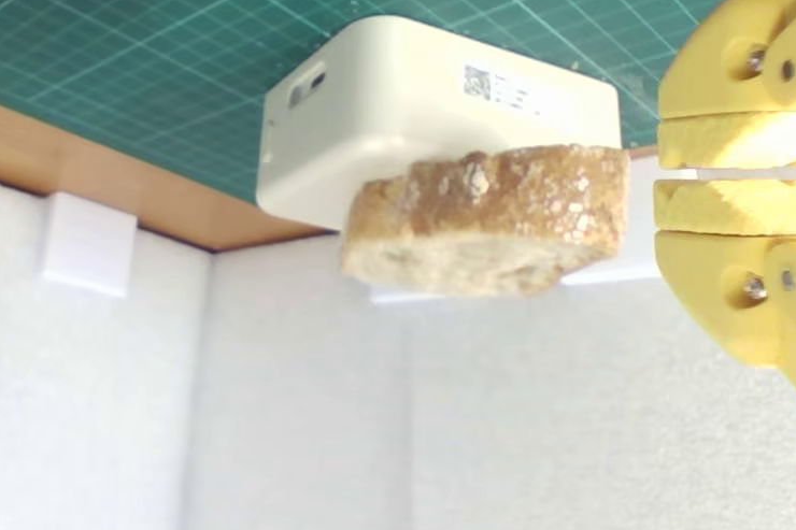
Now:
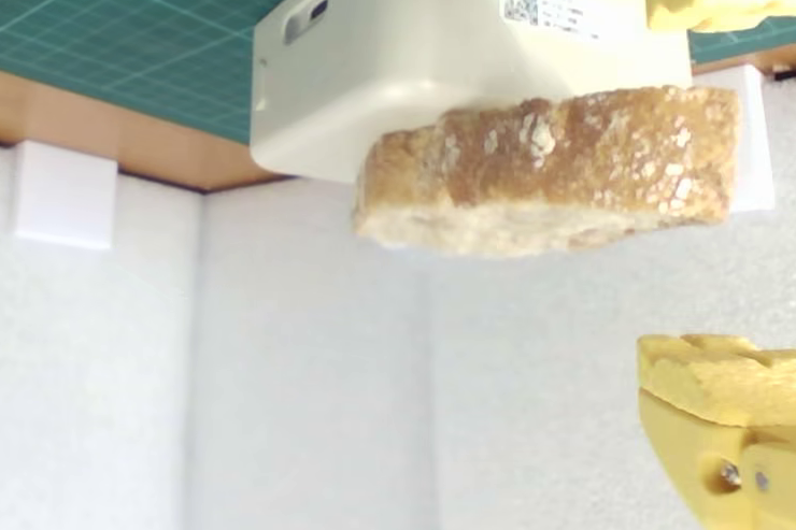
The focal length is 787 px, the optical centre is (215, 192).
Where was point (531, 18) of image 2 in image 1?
[485, 95]
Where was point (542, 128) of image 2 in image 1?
[479, 173]
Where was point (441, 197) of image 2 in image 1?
[405, 230]
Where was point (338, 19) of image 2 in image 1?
[332, 88]
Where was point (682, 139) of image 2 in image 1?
[582, 184]
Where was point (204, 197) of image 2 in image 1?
[213, 256]
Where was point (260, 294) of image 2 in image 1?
[261, 346]
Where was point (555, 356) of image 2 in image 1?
[521, 402]
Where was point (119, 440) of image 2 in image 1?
[122, 476]
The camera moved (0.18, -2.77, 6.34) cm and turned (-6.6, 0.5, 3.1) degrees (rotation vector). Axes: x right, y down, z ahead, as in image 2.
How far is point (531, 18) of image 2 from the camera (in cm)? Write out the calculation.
Match in image 1: (485, 95)
Lens distortion: small
Corrected for the turn = (485, 95) rotated by (6.6, -0.5, -3.1) degrees = (475, -13)
Parallax in x = 475 − 531 = -56 px
Pixels from centre = 475 − 215 = 260 px
Depth = (focal length × move right − pixels from centre × move ahead) ÷ parallax = (787 × 0.18 − 260 × 6.34) ÷ (-56) = (141.66 − 1648.4) ÷ (-56) = -1506.74 ÷ (-56) = 26.9 cm
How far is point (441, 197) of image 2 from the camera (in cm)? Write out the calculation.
Match in image 1: (405, 230)
Lens distortion: small
Corrected for the turn = (405, 230) rotated by (6.6, -0.5, -3.1) degrees = (397, 129)
Parallax in y = 129 − 197 = -68 px
Pixels from centre = 129 − 192 = -63 px
Depth = (focal length × move down − pixels from centre × move ahead) ÷ parallax = (787 × (-2.77) − (-63) × 6.34) ÷ (-68) = (-2179.99 − (-399.42)) ÷ (-68) = -1780.57 ÷ (-68) = 26.2 cm
